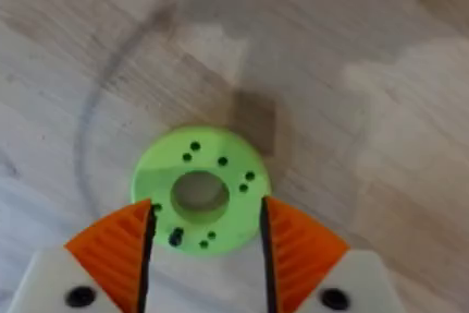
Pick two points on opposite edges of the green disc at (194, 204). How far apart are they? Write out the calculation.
True size ≈ 8.4 cm
Opposite edges: (181, 250), (218, 128)
Size in pixels = √((218 − 181)² + (250 − 128)²) = 127 px
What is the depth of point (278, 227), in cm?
17.8
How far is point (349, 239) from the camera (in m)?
0.273
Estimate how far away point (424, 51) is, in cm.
22.4
